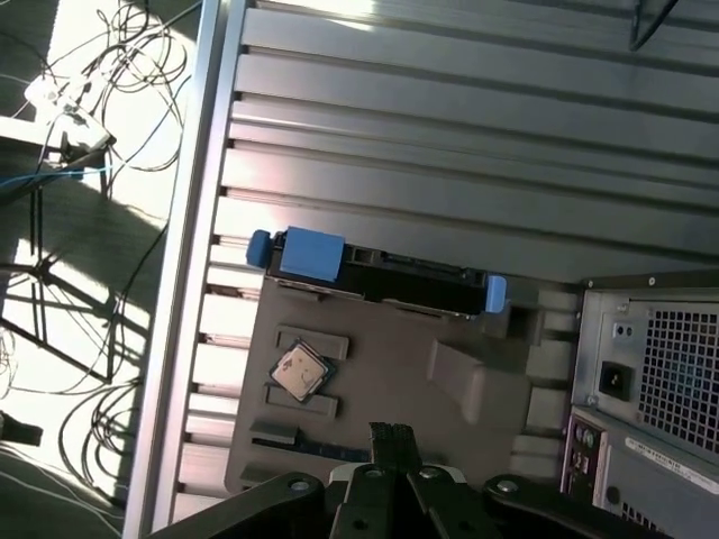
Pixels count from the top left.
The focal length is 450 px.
**Suppose a gust pushed the square chip located at (300, 373) rightward in the camera's view. Would that bring it nearer to the grey holder block located at (472, 389) side to side?**
yes

**Which of the disk or the square chip located at (300, 373) could a straight wire from the camera reach only using the longer length?**
the square chip

**To make 'the disk is ___ the camera than the square chip located at (300, 373)' true, which would you put in the blank, closer to or farther from?**
closer to

**Does moving the square chip located at (300, 373) leftward, as the camera sees it, eat into the gap between it and the grey holder block located at (472, 389)?**
no

